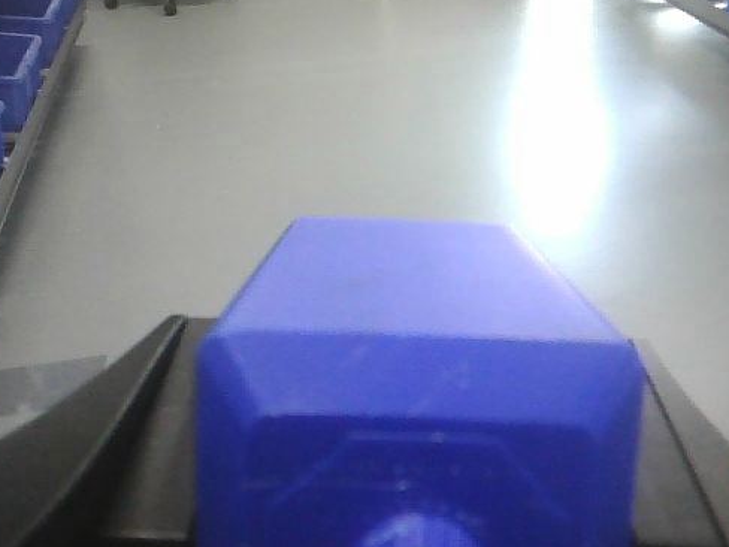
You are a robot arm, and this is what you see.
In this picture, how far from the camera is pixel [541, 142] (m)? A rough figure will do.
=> 2.30m.
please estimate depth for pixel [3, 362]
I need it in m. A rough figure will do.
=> 1.62m.
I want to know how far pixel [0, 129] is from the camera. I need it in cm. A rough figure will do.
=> 184cm.
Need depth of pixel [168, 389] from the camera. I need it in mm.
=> 104mm.
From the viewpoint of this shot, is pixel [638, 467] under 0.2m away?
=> Yes.
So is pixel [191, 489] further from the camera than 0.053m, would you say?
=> Yes.
